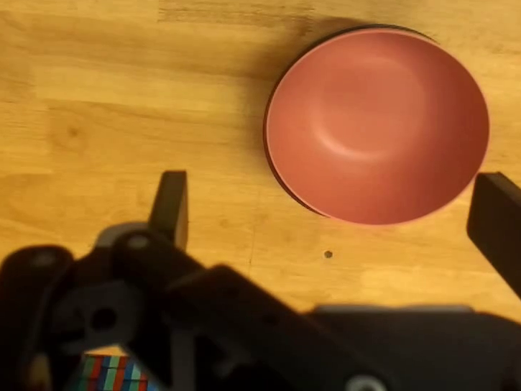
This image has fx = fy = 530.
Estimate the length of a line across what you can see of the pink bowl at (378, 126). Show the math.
Real span ≈ 19.2 cm
Edges: (264, 126), (489, 126)
Apparent span = 489 − 264 = 225 px
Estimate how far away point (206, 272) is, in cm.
9.7
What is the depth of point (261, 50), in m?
0.479
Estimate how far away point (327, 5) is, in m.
0.465
